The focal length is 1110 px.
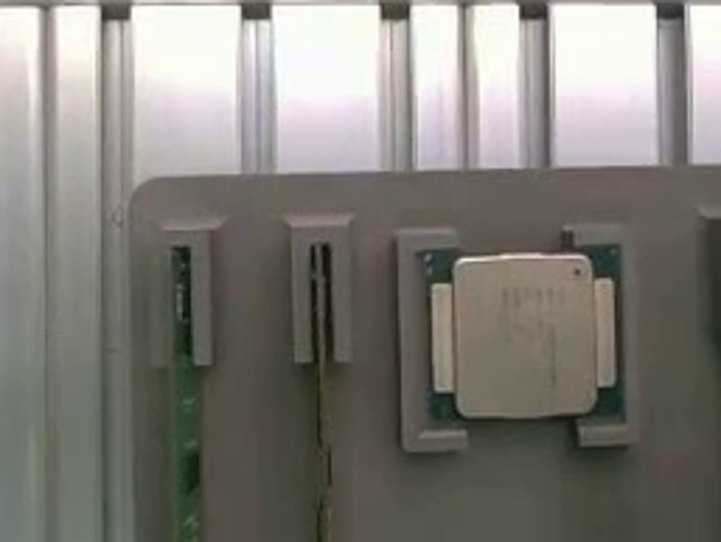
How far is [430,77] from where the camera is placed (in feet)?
1.032

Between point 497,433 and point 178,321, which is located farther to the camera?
point 497,433

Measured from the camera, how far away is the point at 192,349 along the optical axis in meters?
0.282

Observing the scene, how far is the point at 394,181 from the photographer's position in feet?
1.006

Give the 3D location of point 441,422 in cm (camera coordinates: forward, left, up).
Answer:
(29.9, -2.2, -4.0)

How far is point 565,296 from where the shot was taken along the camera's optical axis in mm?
296

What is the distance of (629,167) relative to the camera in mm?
312

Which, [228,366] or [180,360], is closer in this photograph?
[180,360]

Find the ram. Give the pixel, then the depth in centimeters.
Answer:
(186, 481), 29.0 centimeters

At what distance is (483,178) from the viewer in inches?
12.13

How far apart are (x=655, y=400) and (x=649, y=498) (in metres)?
0.027

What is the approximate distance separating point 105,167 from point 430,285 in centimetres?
9.8

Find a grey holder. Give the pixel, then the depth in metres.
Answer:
[615,242], 0.300 metres

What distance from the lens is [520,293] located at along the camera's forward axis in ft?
0.968

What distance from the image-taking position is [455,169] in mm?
308

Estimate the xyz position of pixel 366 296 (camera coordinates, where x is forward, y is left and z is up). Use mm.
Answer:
(304, -1, -7)

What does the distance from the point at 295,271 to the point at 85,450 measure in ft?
0.274

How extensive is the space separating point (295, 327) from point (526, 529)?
8.8 cm

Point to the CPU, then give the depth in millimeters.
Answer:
[528, 332], 296 millimeters

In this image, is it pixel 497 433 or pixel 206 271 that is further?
pixel 497 433
